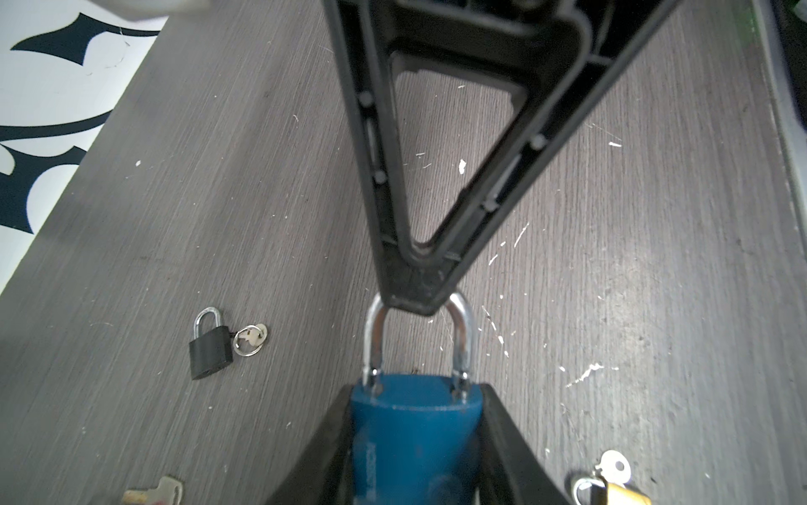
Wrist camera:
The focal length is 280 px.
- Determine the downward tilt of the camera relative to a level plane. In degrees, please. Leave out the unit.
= 66
